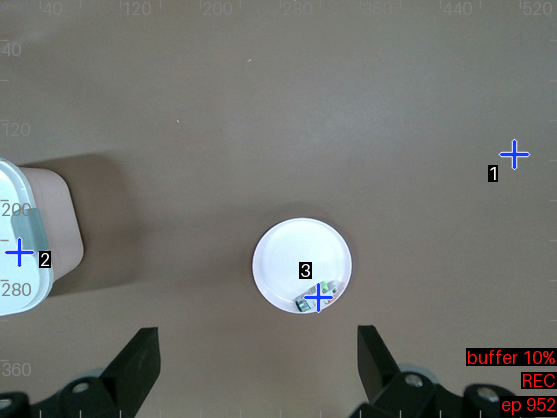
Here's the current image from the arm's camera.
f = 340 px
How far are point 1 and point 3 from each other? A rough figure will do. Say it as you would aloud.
Four hundred forty-four millimetres

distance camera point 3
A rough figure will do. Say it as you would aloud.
Six hundred twenty-eight millimetres

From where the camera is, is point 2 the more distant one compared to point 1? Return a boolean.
False

